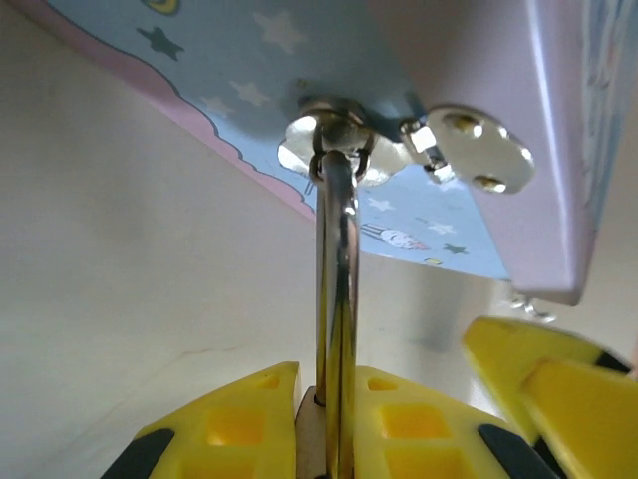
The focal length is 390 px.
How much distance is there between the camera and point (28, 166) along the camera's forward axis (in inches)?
2.61

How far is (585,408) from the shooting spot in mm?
112

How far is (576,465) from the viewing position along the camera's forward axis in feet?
0.356

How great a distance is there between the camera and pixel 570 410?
114mm

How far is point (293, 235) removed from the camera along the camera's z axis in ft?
0.401

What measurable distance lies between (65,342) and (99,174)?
33mm

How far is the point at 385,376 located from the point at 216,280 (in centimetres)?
4.8

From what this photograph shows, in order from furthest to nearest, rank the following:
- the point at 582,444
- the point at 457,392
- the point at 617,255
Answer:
1. the point at 617,255
2. the point at 457,392
3. the point at 582,444

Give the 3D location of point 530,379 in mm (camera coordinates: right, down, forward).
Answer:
(66, 44, 122)

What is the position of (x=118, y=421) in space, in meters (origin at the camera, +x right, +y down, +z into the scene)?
(-0.045, 0.041, 0.086)

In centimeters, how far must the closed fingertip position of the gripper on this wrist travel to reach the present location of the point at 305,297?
4.2

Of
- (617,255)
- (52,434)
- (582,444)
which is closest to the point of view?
(52,434)

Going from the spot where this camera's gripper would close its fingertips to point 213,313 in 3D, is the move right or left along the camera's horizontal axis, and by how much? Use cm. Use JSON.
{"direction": "left", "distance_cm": 2.9}

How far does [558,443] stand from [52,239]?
5.47 inches

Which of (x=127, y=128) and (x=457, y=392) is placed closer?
(x=127, y=128)

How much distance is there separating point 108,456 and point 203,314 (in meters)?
0.036

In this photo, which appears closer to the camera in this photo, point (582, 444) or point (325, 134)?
point (325, 134)

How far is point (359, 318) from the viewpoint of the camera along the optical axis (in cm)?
16.3

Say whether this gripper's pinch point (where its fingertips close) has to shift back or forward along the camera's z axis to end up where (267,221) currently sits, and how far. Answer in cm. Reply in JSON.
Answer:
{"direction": "forward", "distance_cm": 1.9}

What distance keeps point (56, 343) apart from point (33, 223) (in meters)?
0.024

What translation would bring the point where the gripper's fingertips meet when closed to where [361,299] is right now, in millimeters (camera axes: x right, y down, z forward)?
(16, -10, 68)

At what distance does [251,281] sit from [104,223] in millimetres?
44

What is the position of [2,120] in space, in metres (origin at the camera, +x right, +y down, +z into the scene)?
(-0.051, -0.019, 0.063)

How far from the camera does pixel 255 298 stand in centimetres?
11.4

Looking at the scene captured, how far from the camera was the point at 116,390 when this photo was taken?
8.5 cm

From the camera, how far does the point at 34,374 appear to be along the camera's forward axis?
7.2 cm

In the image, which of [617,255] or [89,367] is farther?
[617,255]
